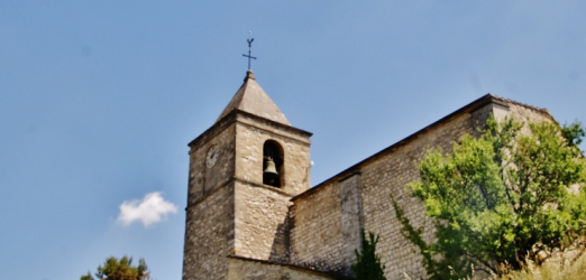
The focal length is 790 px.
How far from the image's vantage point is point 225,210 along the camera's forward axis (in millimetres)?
24452

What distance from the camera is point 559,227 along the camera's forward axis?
50.7ft

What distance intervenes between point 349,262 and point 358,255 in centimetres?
46

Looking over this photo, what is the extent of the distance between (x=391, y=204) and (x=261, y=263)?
3.85 meters

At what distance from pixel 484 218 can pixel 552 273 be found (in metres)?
3.95

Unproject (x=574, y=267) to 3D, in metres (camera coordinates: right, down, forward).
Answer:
(4.23, 1.92, 11.92)

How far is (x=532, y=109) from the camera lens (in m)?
20.2

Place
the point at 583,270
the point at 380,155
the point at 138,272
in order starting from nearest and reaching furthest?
the point at 583,270, the point at 138,272, the point at 380,155

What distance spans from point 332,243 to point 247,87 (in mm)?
7841

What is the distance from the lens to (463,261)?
17966 mm

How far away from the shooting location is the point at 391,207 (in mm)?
20968

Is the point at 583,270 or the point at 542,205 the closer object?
the point at 583,270

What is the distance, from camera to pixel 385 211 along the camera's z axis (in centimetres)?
2111

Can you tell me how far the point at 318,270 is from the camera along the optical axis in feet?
68.6

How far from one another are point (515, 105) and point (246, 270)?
849 cm

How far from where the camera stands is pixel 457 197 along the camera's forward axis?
53.4 feet

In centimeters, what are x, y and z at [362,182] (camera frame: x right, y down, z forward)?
(195, 119, 2231)

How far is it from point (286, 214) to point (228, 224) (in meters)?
2.07

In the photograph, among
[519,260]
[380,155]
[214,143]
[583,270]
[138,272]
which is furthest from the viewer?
[214,143]

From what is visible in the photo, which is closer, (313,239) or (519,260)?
(519,260)

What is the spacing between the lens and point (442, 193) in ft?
53.9

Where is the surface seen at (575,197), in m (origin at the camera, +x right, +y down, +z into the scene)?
(5.77, 1.18, 16.20)
